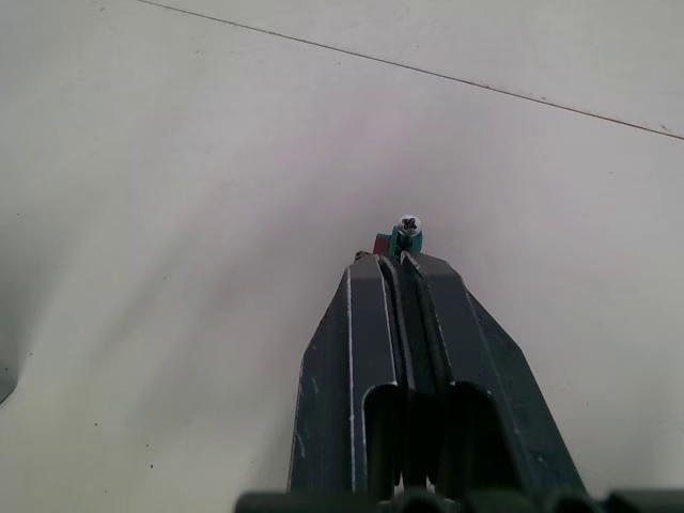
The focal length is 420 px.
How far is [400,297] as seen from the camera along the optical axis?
2.86 inches

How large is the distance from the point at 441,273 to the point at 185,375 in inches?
2.87

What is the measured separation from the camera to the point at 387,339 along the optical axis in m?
0.064

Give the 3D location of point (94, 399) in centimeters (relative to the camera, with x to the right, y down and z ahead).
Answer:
(-6.4, 3.8, 10.8)

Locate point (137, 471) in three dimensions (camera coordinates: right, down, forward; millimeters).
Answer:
(-48, 52, 97)

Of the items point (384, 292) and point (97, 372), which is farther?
point (97, 372)

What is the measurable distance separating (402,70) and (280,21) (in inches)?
2.67

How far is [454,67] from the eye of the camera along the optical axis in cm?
17.3

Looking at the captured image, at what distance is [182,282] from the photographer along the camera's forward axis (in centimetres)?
12.3

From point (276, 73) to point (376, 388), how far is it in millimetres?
157

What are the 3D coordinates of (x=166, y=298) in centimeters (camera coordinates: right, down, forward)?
(-5.1, 1.4, 12.1)

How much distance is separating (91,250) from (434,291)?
11.3 centimetres

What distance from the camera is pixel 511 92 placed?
0.162 meters

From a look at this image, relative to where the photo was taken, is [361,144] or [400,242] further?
[361,144]

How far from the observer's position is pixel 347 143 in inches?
5.99

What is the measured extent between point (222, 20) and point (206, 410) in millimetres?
183

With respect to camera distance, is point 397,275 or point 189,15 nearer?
point 397,275

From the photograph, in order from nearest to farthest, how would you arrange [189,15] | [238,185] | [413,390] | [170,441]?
[413,390] → [170,441] → [238,185] → [189,15]

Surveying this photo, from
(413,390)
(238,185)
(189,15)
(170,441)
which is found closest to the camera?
(413,390)

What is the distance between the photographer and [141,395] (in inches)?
4.20

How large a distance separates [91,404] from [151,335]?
22 millimetres

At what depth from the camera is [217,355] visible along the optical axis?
0.361 ft

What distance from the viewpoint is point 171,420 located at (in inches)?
4.03
